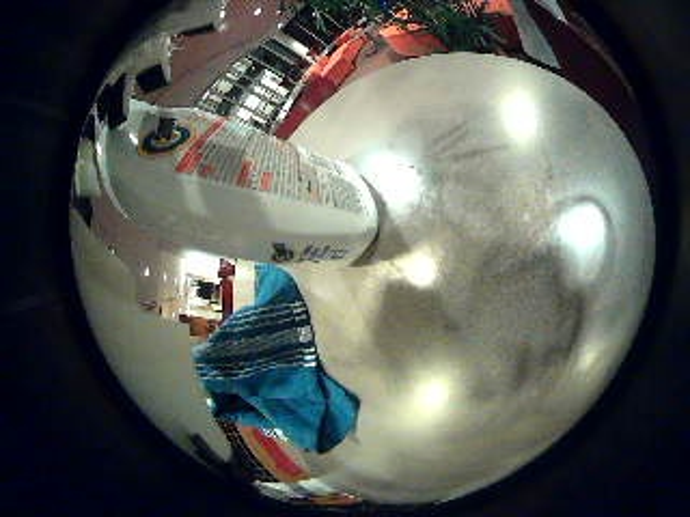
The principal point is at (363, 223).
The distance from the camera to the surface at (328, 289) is 0.13 m.
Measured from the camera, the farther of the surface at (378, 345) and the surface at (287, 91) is the surface at (287, 91).
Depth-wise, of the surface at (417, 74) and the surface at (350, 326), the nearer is the surface at (350, 326).
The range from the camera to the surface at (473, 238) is 0.07 m.
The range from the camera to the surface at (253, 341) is 0.10 m.
